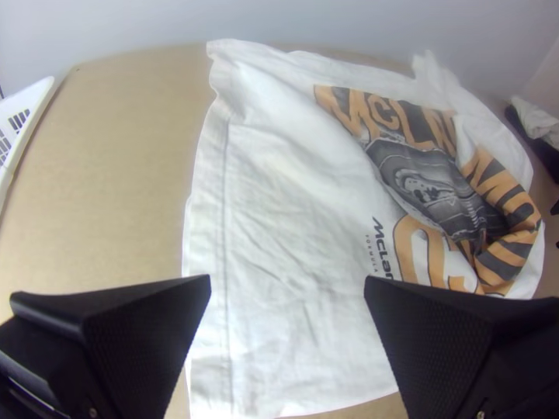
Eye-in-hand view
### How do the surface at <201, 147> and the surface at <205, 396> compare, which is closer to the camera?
surface at <205, 396>

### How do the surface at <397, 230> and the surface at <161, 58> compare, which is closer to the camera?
surface at <397, 230>

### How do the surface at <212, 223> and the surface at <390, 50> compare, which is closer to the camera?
surface at <212, 223>

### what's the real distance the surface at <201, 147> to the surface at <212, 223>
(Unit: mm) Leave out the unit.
92

